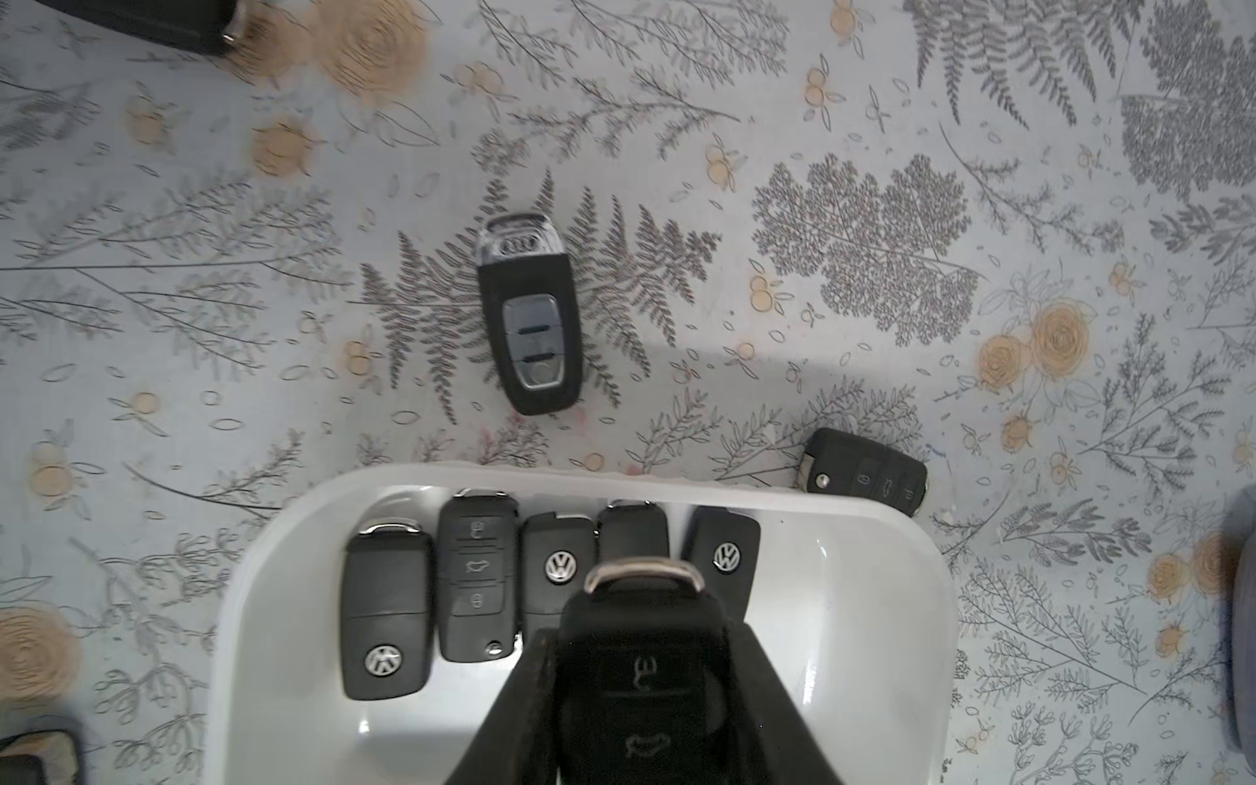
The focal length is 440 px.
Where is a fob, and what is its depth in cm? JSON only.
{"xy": [632, 537], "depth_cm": 19.2}
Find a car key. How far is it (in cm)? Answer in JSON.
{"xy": [642, 679], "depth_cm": 7.9}
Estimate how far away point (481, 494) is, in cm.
18.7
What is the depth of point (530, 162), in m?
0.193
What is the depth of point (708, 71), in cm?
20.4
